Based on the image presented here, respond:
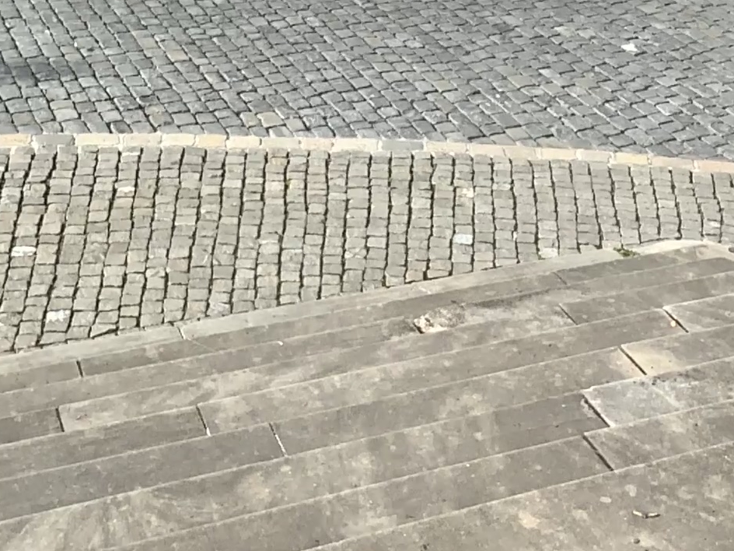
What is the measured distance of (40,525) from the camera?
2.81m

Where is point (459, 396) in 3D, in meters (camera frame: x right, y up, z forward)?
(0.26, -0.34, 3.49)

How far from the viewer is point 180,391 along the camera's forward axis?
3941 millimetres

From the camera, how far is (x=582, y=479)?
109 inches

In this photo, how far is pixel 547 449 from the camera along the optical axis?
2.96m

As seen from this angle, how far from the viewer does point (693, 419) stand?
298cm

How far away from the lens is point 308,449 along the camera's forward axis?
321cm

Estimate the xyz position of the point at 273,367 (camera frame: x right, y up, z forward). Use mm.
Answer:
(-310, -305, 4138)

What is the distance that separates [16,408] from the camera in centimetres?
392

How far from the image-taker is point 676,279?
471cm

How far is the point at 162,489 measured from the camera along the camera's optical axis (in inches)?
118
